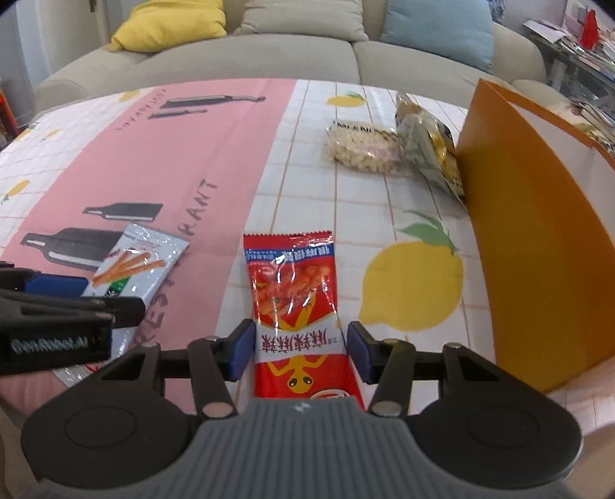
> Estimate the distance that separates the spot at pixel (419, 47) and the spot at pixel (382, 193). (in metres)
0.924 metres.
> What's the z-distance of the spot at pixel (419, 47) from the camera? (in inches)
29.9 inches.
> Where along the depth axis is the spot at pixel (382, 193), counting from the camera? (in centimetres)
25.4 centimetres.
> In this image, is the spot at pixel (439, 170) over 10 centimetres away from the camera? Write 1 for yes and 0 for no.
1
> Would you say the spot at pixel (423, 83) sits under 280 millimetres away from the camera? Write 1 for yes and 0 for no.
0
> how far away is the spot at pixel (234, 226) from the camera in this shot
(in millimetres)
220 millimetres.
